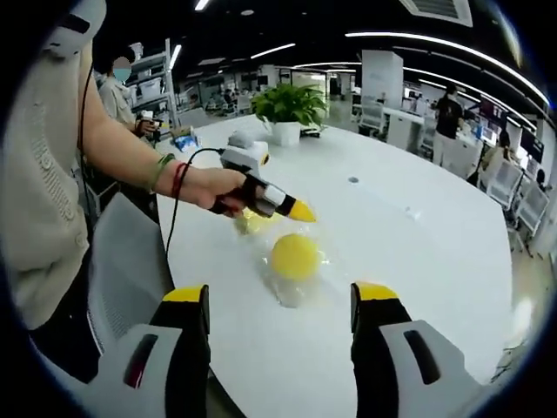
The spot at (232, 354) or the spot at (408, 273): which one is farther away from the camera? Reply in plain English.
Answer: Looks like the spot at (408, 273).
From the camera, how far is the spot at (293, 117)? Reply in plain English.
Answer: That's 30.8 in.
What's the depth to the spot at (402, 168)? Reply in plain English.
Answer: I'd say 26.3 in.
Distance between the spot at (402, 168) and the spot at (232, 354) please
Reply in plain English.
Answer: I get 34.0 in.
Estimate depth: the spot at (194, 101). Reply in plain English.
Answer: About 187.2 in.
What depth does the camera see the spot at (290, 171) at? Reply in plain English.
Answer: It's 26.4 in away.
